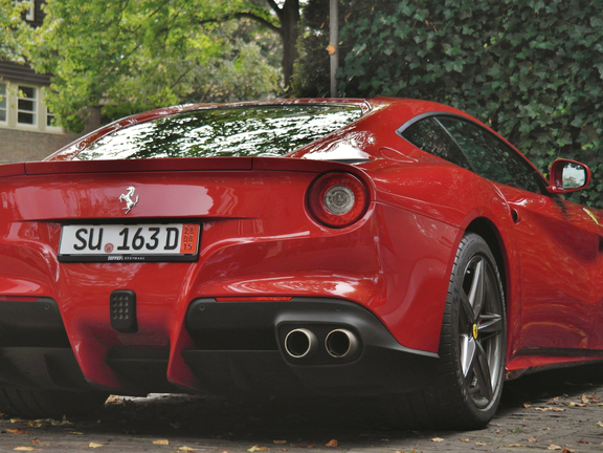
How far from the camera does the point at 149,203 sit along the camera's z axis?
3.35 meters

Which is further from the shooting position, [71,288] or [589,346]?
[589,346]

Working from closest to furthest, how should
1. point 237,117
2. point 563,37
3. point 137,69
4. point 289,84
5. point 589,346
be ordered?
point 237,117
point 589,346
point 563,37
point 289,84
point 137,69

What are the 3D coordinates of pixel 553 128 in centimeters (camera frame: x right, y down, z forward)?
(243, -94, 869)

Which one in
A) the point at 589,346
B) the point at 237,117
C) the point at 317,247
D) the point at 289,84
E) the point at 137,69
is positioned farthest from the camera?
the point at 137,69

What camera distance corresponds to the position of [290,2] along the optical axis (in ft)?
54.8

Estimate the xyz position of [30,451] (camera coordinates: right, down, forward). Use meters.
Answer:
(-1.03, 0.85, 3.43)

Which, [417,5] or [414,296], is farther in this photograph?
[417,5]

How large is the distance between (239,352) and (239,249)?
1.25ft

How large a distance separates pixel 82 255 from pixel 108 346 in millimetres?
359

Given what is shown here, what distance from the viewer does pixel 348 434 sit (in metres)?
3.80

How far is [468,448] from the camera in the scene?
3438 millimetres

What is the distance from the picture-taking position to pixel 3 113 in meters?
29.4

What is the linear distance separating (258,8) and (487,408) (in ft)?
56.1

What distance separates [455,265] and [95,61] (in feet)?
45.7

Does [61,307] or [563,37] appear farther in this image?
[563,37]

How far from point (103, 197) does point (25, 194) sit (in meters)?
0.36

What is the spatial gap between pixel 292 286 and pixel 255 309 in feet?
0.51

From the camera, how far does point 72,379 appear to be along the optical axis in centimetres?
361

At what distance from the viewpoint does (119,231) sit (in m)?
3.39

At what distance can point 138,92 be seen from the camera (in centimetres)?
2116

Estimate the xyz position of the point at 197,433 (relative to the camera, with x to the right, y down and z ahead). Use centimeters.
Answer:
(-45, 89, 389)

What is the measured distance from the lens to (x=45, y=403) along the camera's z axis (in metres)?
4.32
